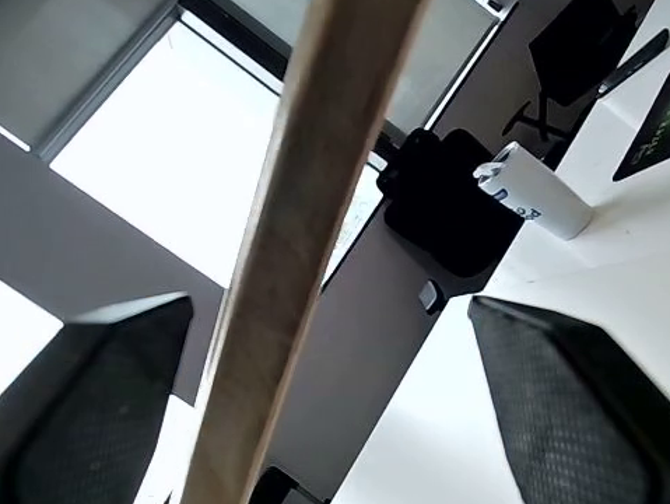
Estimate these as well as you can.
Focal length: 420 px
From where the picture was taken, pixel <509, 205> is about 0.715 metres away.
The distance between the lens and pixel <224, 353> is 0.082 metres.
Comparing pixel <621, 107> and pixel <546, 172>, the smaller distance from the camera belongs to pixel <546, 172>.
Pixel <621, 107> and pixel <509, 205> are 0.396 metres apart.
The z-distance from the camera to pixel <542, 452> is 0.068 metres.
In camera coordinates, pixel <631, 130> has a depth of 0.789 metres.
Looking through the camera, pixel <519, 329> is about 0.074 metres away.
The vector from pixel <519, 329> to pixel <546, 172> has a length of 0.709 metres.
